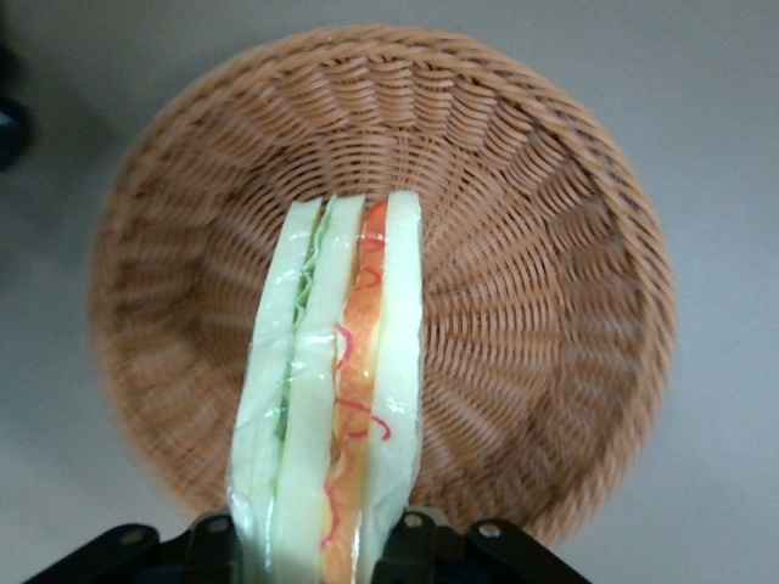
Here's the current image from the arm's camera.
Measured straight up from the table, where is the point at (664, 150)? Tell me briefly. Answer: Measured up from the table, the point at (664, 150) is at 0 mm.
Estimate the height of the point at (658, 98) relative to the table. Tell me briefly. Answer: Measured up from the table, the point at (658, 98) is at 0 mm.
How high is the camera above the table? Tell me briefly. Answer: The camera is 278 mm above the table.
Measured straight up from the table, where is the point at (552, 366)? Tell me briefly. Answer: The point at (552, 366) is 15 mm above the table.
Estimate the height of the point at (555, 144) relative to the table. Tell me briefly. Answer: Measured up from the table, the point at (555, 144) is at 36 mm.
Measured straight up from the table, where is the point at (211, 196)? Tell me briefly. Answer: Relative to the table, the height of the point at (211, 196) is 23 mm.
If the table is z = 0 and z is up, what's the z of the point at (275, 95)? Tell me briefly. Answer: Measured up from the table, the point at (275, 95) is at 35 mm.
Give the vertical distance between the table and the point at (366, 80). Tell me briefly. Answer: The point at (366, 80) is 31 mm above the table.
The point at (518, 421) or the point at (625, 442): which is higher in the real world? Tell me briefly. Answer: Of the point at (518, 421) and the point at (625, 442), the point at (625, 442) is higher.
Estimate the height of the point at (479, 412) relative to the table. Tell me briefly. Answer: Relative to the table, the height of the point at (479, 412) is 15 mm.
